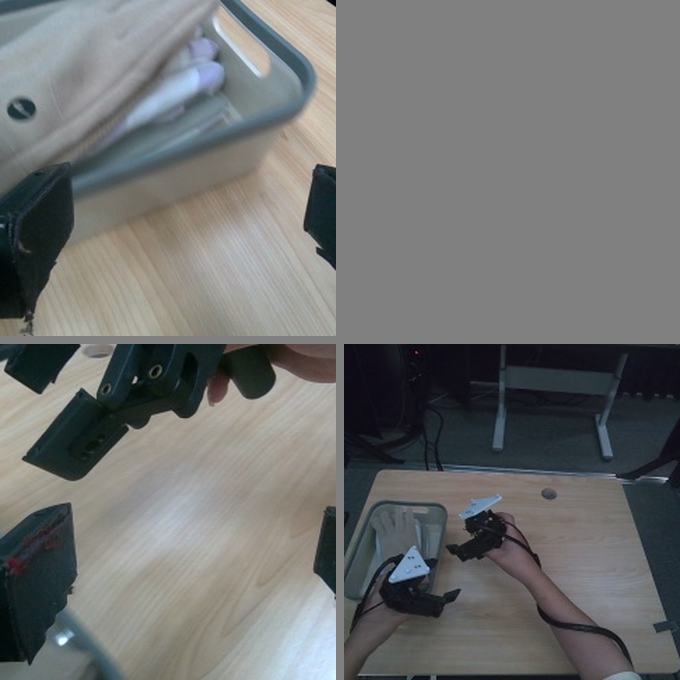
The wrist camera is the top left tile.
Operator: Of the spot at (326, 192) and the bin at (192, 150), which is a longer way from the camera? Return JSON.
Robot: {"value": "bin at (192, 150)"}
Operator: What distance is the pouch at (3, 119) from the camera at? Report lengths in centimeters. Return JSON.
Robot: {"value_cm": 16}
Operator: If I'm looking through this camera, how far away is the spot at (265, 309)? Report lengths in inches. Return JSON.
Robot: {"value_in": 8}
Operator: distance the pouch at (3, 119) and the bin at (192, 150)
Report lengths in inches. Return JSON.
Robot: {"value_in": 4}
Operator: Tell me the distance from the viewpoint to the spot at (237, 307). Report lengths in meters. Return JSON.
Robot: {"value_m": 0.20}
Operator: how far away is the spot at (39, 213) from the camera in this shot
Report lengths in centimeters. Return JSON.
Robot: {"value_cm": 7}
